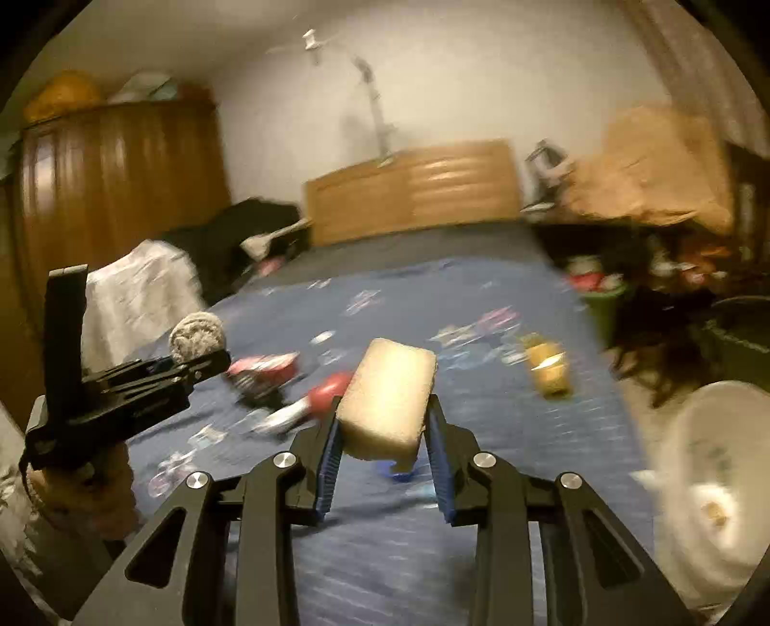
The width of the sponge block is 32 millimeters.
